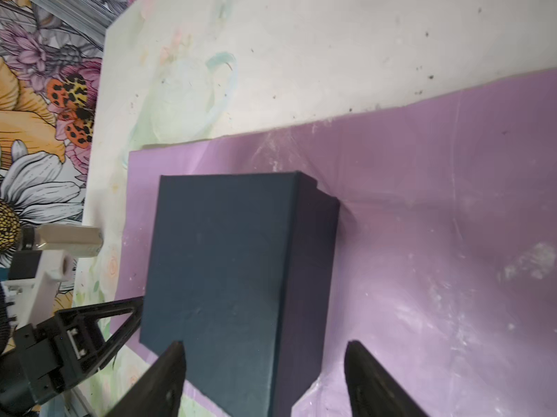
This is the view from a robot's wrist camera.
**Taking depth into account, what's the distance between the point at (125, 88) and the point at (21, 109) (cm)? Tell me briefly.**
roughly 23.7 centimetres

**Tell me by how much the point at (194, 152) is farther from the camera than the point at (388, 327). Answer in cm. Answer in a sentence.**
My estimate is 13.1 centimetres.

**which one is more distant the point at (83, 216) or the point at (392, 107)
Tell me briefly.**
The point at (83, 216), I'd say.

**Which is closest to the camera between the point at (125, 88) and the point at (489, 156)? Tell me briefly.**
The point at (489, 156), by the look of it.

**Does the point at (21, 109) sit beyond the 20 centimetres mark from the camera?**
Yes

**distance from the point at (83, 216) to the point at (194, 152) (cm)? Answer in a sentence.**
I get 38.2 centimetres.

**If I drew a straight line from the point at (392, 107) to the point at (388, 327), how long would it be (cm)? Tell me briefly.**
About 14.1 centimetres apart.

